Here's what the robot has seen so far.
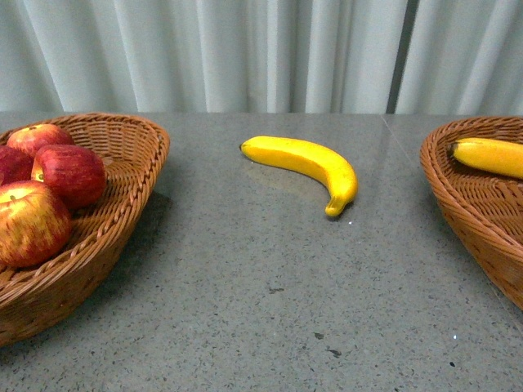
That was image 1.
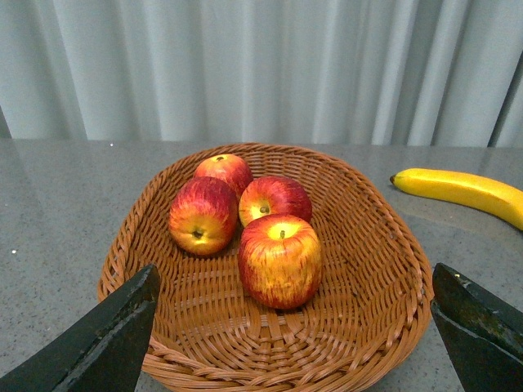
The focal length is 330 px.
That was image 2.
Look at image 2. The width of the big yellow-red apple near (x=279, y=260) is 6.3 centimeters.
